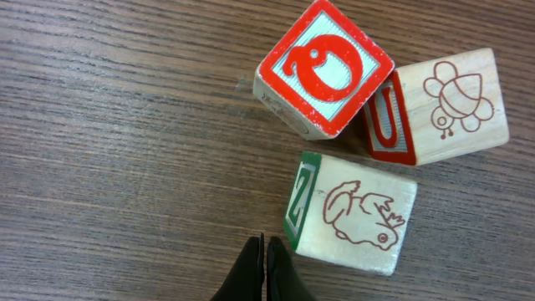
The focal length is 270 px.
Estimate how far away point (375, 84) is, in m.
0.077
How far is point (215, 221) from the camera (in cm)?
10.6
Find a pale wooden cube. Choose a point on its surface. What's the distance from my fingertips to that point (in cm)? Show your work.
Where the fingertips would meet: pixel (264, 249), depth ≈ 9.5 cm
Pale wooden cube: pixel (352, 201), depth ≈ 7.7 cm
Ahead = object depth - fingertip depth = 7.7 - 9.5 = -1.8 cm
Right of the fingertips ≈ 2.5 cm
Down from the fingertips ≈ -2.0 cm
Straight-line distance = √(ahead² + right² + down²) = √((-1.8)² + 2.5² + (-2.0)²) = 3.7 cm
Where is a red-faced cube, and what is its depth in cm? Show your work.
Position in the image: (326, 67)
Opposite edges: (281, 39), (360, 108)
Size in the image = √((360 - 281)² + (108 - 39)²) = 105 px
Real size ≈ 3.0 cm
Depth = focal length × real size / size in the image = 270 × 3.0 / 105 = 7.7 cm
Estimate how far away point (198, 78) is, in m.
0.104
